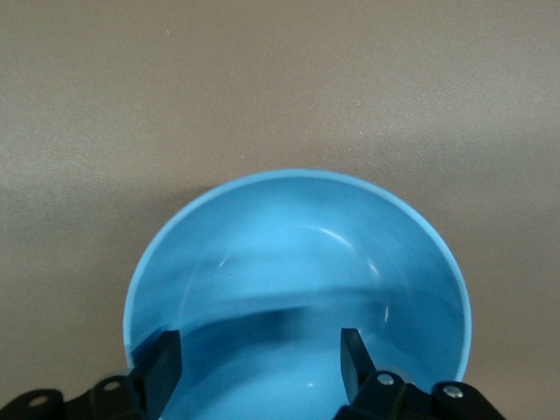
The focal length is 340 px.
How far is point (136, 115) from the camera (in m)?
0.166
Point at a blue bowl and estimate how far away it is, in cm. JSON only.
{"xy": [281, 258], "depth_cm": 16.5}
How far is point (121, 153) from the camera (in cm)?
16.8
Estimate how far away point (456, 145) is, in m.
0.183
